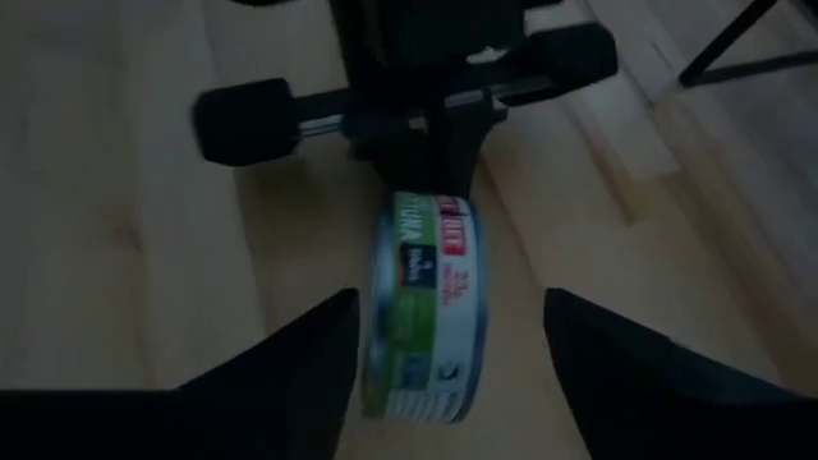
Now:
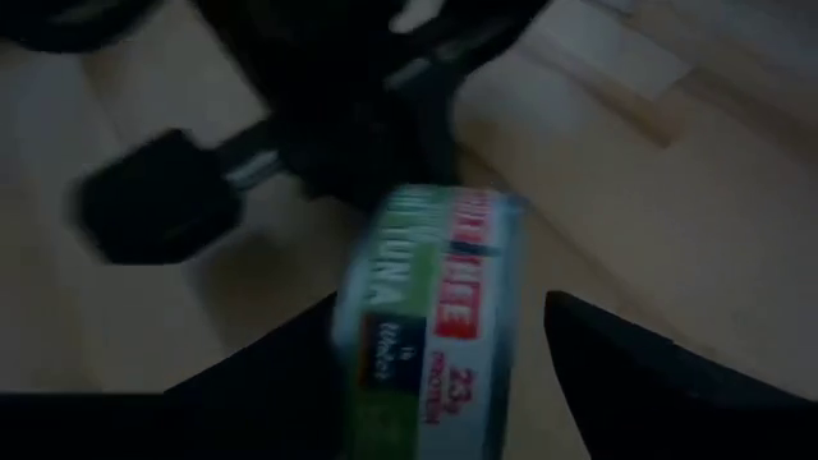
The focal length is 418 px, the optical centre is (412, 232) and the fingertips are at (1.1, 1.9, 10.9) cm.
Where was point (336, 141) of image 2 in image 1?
[388, 128]
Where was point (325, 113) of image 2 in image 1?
[387, 104]
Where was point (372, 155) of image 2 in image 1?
[410, 148]
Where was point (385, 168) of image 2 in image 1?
[416, 160]
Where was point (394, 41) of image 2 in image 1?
[464, 71]
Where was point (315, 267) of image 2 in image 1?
[333, 206]
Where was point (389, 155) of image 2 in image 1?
[422, 152]
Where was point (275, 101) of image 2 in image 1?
[355, 83]
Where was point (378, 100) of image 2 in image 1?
[431, 111]
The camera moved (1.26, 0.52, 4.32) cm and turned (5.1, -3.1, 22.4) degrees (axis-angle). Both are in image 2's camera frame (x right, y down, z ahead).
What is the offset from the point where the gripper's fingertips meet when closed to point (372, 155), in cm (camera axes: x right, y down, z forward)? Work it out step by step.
Same point in image 1: (410, 148)
Lens distortion: small
Without the rotation = (410, 148) rotated by (-5.1, 3.1, -22.4) degrees = (408, 188)
Shift in x = 408 - 372 = 36 px
Pixels from centre = 408 - 412 = -4 px
Depth = (focal length * move right - pixels from centre * move ahead) / shift = (418 * 1.26 - (-4) * 4.32) / 36 = (526.68 - (-17.28)) / 36 = 543.96 / 36 = 15.1 cm
Right of the camera = (x - centre x) * depth / focal length = (372 - 412) * 15.1 / 418 = -1.4 cm
Down from the camera = (y - centre y) * depth / focal length = (155 - 232) * 15.1 / 418 = -2.8 cm
Offset = (right, down, depth) - fingertips = (-1.4, -2.8, 15.1) - (1.1, 1.9, 10.9) = (-2.5, -4.7, 4.2) cm
Between the fingers? no
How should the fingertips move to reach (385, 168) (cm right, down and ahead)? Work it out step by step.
Same point in image 1: (416, 160)
Lens distortion: small
Without the rotation = (416, 160) rotated by (-5.1, 3.1, -22.4) degrees = (418, 196)
Shift in x = 418 - 385 = 33 px
Pixels from centre = 418 - 412 = 6 px
Depth = (focal length * move right - pixels from centre * move ahead) / shift = (418 * 1.26 - 6 * 4.32) / 33 = (526.68 - 25.92) / 33 = 500.76 / 33 = 15.2 cm
Right of the camera = (x - centre x) * depth / focal length = (385 - 412) * 15.2 / 418 = -1.0 cm
Down from the camera = (y - centre y) * depth / focal length = (168 - 232) * 15.2 / 418 = -2.3 cm
Offset = (right, down, depth) - fingertips = (-1.0, -2.3, 15.2) - (1.1, 1.9, 10.9) = (-2.1, -4.2, 4.3) cm
Between the fingers? no
